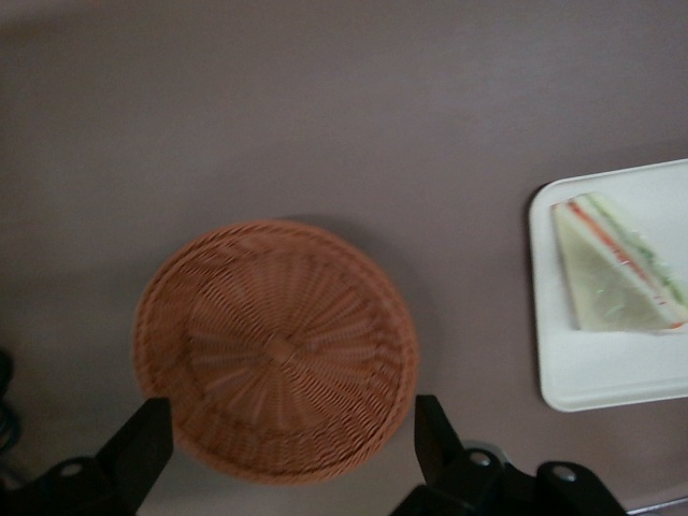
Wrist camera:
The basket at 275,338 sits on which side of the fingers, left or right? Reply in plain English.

Relative to the end effector, the basket at 275,338 falls on the left.

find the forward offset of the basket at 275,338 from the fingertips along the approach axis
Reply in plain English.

To be level with the basket at 275,338, the gripper must still advance 29.4 cm.

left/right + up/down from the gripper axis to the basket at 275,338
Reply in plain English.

To line the gripper up with the basket at 275,338 in its own frame, it should move 6.6 cm to the left and 8.1 cm down.

